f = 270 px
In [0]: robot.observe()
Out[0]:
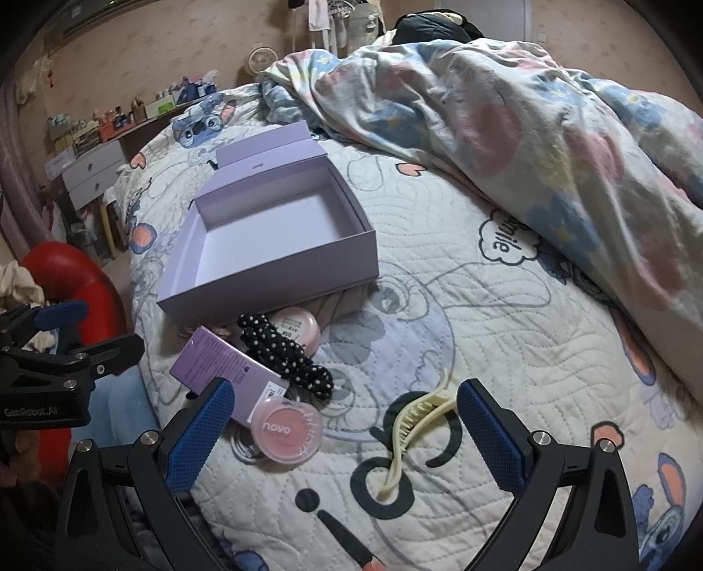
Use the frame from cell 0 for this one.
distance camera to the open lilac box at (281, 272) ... 233 mm.
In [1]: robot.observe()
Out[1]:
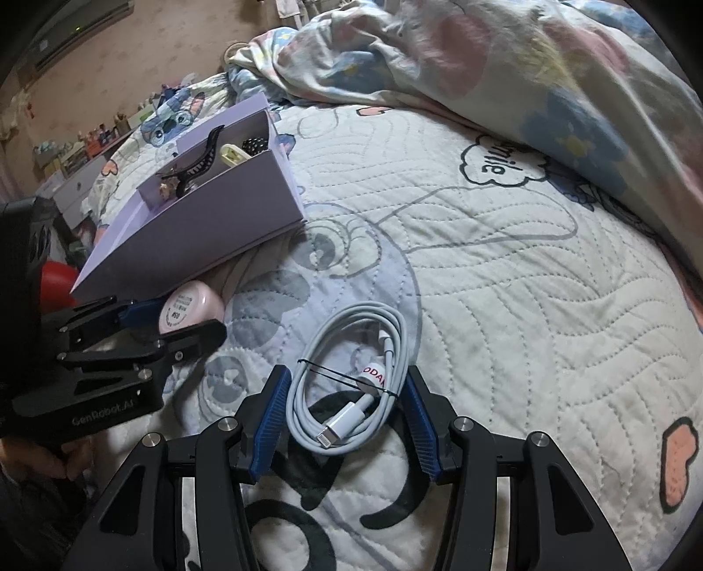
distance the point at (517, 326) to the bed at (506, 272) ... 35 mm.
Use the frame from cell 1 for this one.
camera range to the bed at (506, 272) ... 138 mm.
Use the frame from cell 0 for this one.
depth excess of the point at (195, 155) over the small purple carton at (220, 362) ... 396 mm.
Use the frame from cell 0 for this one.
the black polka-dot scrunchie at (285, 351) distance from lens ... 207 mm.
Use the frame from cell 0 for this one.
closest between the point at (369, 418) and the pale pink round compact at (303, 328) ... The point at (369, 418).
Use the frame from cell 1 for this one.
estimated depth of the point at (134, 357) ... 98 mm.
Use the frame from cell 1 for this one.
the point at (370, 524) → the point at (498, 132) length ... 346 mm.
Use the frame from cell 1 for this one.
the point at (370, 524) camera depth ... 84 mm.
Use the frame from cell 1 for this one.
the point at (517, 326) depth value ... 120 mm.
